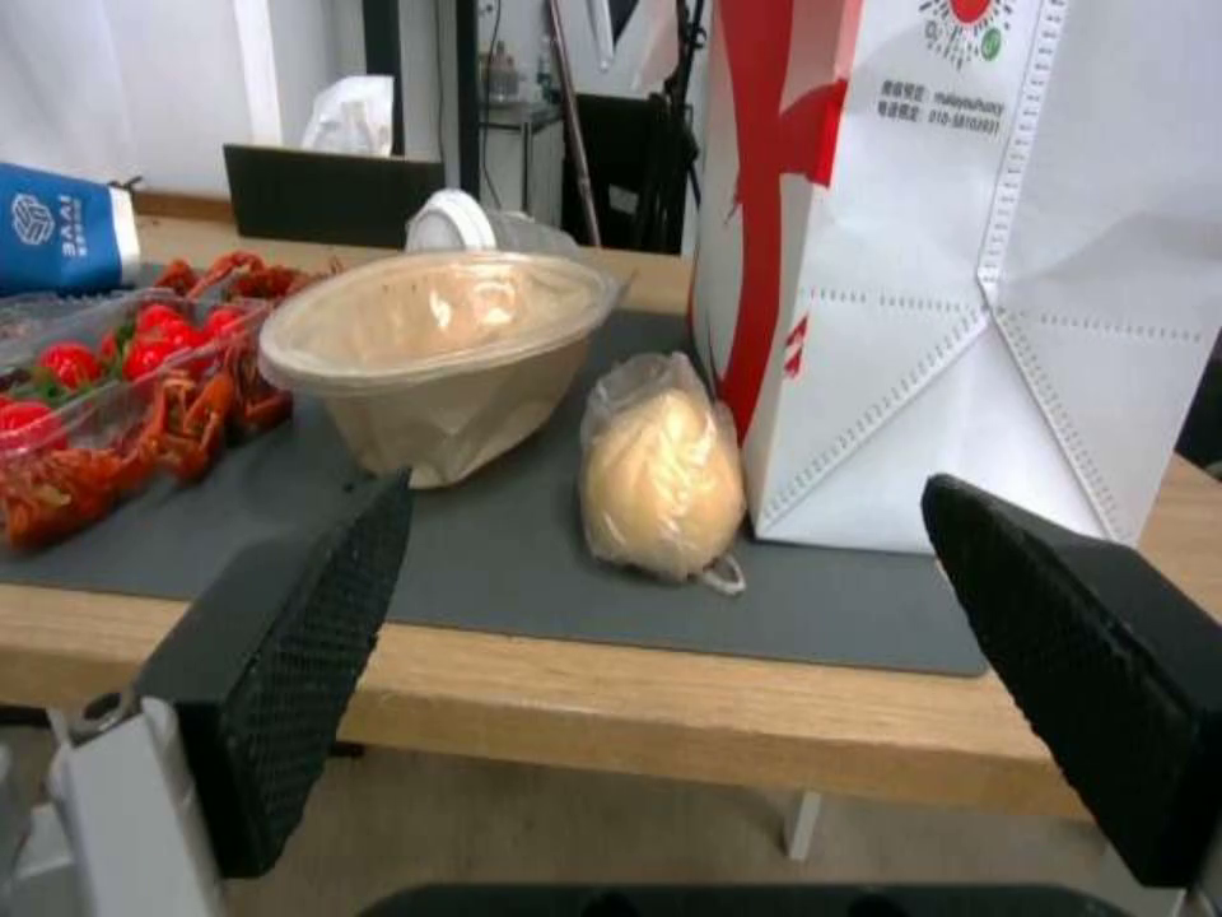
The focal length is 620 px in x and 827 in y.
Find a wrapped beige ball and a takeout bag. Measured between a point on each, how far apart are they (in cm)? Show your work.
Wrapped beige ball: at (662, 475), depth: about 26.8 cm
Takeout bag: at (969, 254), depth: about 25.6 cm
Difference in the image plane: about 14.6 cm
Depth difference = 26.8 - 25.6 = 1.2 cm
Distance = sqrt(difference in the image plane^2 + depth difference^2) = sqrt(14.6^2 + 1.2^2) = 14.6 cm
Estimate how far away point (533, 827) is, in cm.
106.7
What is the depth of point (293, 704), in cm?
8.2
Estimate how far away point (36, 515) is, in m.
0.269
